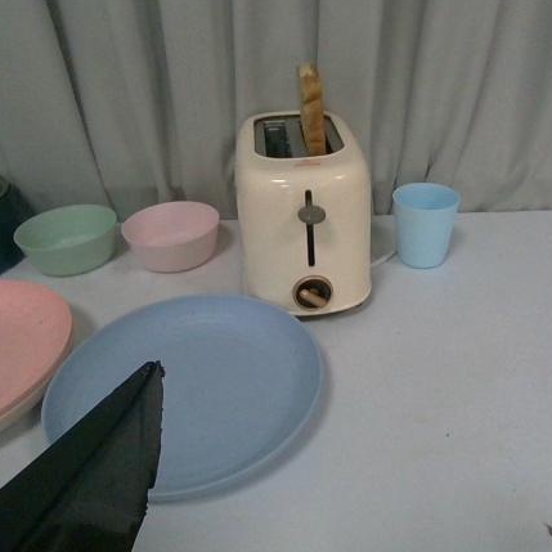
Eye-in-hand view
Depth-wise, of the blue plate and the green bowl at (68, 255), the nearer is the blue plate.
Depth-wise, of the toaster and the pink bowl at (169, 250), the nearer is the toaster.
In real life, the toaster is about 0.187 m long.
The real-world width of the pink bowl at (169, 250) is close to 0.115 m.
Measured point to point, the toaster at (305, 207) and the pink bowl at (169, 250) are 0.215 m apart.
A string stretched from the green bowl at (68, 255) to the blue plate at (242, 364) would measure 0.269 m.
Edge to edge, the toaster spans 0.127 m.
